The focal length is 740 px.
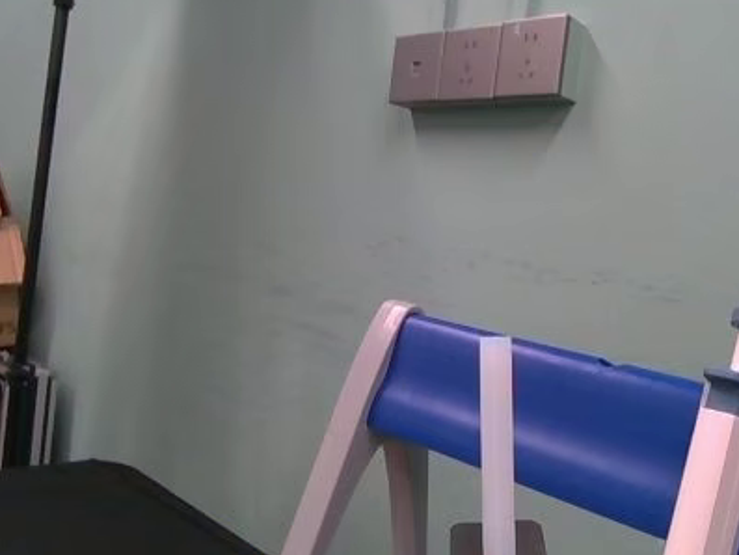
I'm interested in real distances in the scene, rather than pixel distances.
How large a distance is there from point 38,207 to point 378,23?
1.951 ft

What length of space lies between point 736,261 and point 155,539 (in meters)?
0.600

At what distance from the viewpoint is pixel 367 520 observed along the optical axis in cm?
99.7

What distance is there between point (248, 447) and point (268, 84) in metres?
0.594

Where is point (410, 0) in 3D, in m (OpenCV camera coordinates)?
(0.057, -0.374, 0.991)

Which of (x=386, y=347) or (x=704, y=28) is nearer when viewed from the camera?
(x=386, y=347)

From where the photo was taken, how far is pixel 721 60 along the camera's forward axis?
2.194 ft

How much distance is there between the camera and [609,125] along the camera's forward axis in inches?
29.73

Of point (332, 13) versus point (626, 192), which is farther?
point (332, 13)

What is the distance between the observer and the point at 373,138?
1030 mm

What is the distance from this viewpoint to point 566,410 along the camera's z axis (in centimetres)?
33.7

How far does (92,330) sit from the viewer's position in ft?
5.516

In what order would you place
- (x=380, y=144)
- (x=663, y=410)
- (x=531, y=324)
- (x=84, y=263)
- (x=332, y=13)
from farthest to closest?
1. (x=84, y=263)
2. (x=332, y=13)
3. (x=380, y=144)
4. (x=531, y=324)
5. (x=663, y=410)

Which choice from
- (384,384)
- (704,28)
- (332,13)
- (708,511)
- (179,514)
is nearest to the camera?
(708,511)

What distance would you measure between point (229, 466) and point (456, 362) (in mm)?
947

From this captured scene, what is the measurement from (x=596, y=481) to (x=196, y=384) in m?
1.112

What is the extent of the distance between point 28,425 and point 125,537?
1.154m

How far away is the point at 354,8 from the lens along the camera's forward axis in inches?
42.42

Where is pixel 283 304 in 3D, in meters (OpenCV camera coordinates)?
(-0.130, 0.042, 1.163)

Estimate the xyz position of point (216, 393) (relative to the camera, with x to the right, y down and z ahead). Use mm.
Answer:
(-259, 200, 1292)

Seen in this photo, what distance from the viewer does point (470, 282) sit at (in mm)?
884

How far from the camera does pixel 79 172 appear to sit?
1.786 metres

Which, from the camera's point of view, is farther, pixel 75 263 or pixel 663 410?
pixel 75 263
